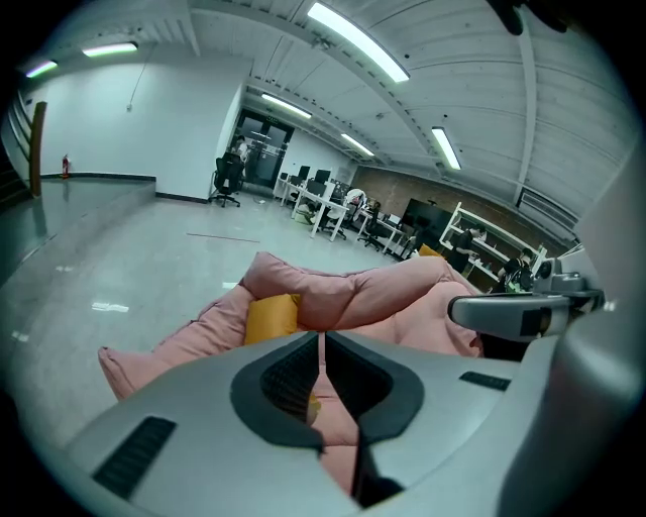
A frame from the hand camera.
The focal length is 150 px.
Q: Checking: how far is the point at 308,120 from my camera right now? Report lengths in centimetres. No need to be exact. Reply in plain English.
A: The distance between the lens and the point at 308,120 is 349 centimetres.
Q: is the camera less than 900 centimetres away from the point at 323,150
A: Yes.
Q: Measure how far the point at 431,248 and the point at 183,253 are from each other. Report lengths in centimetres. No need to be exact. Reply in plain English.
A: Measured in 3D, the distance from the point at 431,248 to the point at 183,253 is 376 centimetres.
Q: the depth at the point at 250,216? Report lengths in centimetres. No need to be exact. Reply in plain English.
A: The depth of the point at 250,216 is 261 centimetres.
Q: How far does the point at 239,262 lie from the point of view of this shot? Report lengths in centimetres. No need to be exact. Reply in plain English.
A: Measured from the camera, the point at 239,262 is 142 centimetres away.
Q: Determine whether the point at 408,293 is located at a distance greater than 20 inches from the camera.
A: No.
